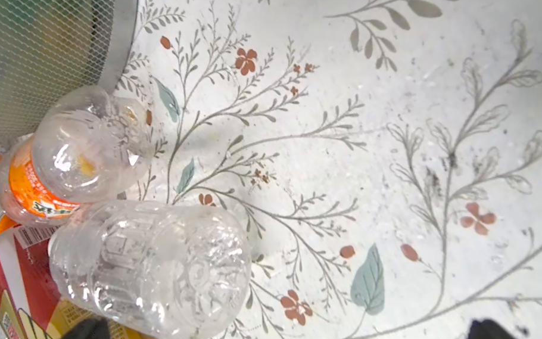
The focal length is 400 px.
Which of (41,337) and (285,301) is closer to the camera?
(285,301)

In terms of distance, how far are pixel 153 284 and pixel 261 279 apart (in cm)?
6.6

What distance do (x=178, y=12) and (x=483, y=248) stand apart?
19.1cm

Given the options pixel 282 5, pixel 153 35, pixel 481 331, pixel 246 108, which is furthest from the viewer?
pixel 153 35

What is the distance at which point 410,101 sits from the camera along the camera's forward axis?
160 mm

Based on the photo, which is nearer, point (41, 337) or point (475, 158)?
point (475, 158)

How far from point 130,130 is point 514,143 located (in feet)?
0.68

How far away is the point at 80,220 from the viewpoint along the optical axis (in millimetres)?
250

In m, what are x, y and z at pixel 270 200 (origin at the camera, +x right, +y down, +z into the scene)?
(0.000, 0.014, 0.220)

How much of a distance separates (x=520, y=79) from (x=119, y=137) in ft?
0.69

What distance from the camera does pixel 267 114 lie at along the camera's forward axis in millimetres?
206

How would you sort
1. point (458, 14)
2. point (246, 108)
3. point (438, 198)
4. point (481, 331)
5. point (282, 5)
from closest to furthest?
point (481, 331) < point (458, 14) < point (438, 198) < point (282, 5) < point (246, 108)

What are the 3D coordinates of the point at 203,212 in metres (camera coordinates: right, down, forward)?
(-0.037, 0.021, 0.230)

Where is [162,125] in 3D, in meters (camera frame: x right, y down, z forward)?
(-0.070, -0.028, 0.260)

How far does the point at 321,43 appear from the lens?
0.18 m

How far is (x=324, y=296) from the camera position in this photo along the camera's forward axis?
213mm

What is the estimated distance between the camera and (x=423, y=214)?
0.17 m

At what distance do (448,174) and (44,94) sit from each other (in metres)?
0.23

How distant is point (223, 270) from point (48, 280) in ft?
0.53

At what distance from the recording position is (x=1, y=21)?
203mm

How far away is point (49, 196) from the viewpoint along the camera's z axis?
25.1cm

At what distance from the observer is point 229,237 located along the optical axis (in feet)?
0.73
